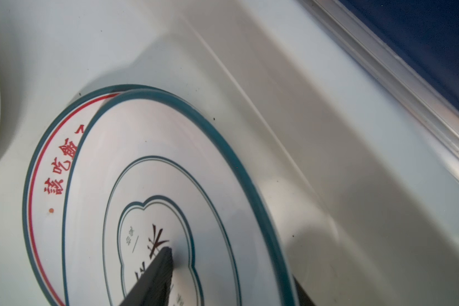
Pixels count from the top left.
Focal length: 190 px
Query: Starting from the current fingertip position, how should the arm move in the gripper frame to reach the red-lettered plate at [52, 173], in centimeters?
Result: Relative to the gripper's fingertips, the red-lettered plate at [52, 173] is positioned 13.3 cm to the left, 0.3 cm up and 6.7 cm forward.
